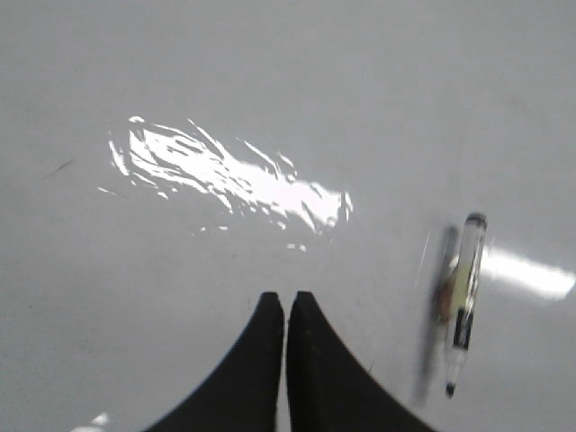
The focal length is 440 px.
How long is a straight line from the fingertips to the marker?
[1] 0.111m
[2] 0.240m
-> [2] 0.240m
